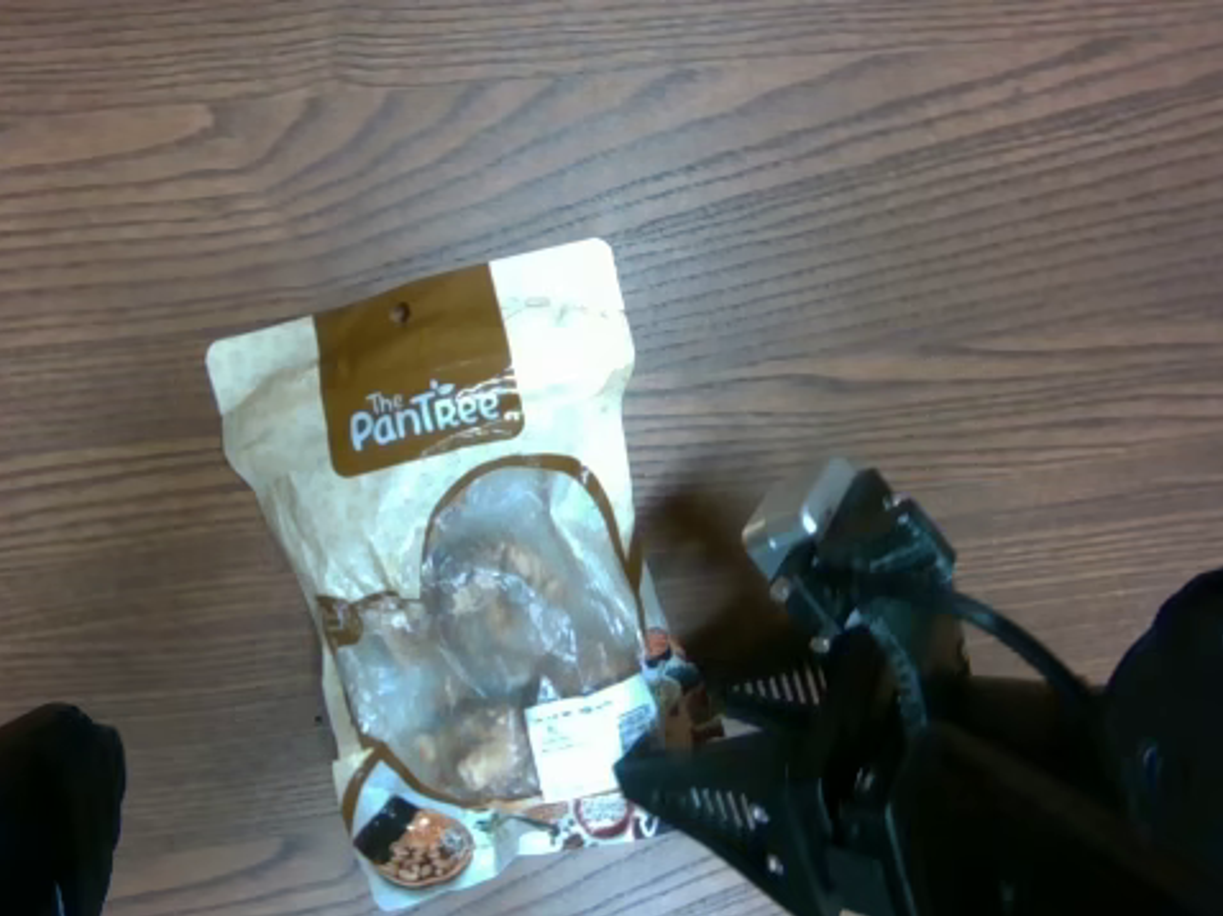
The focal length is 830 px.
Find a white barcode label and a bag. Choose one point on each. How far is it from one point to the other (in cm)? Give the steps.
White barcode label: at (576, 738), depth: about 30.1 cm
Bag: at (449, 564), depth: about 30.0 cm
Offset across the image: about 7.8 cm
Depth offset = 30.1 - 30.0 = 0.1 cm
Distance = sqrt(offset across the image^2 + depth offset^2) = sqrt(7.8^2 + 0.1^2) = 7.8 cm
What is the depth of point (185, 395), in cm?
31.5
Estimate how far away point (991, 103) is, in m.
0.340
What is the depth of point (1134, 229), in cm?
35.1
